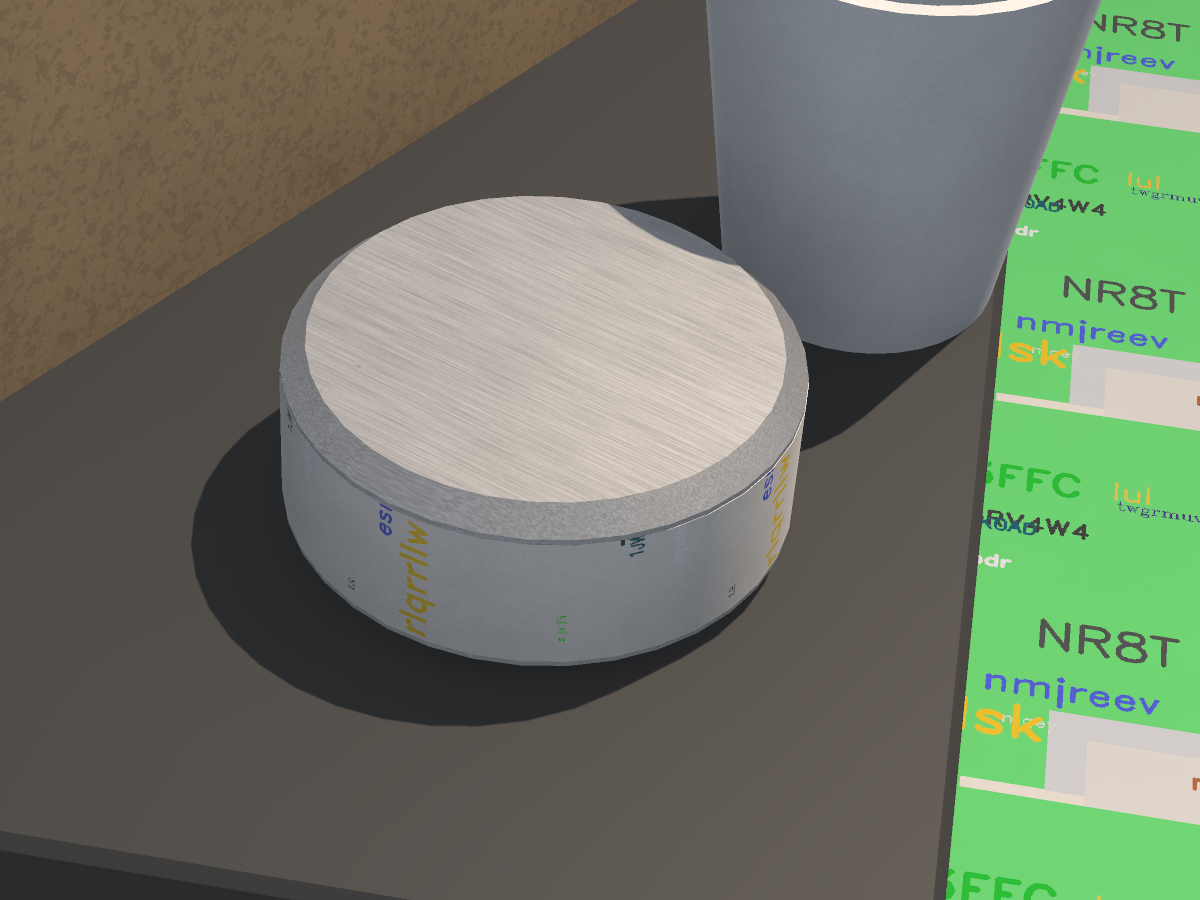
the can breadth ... 8 centimetres
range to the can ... 44 centimetres
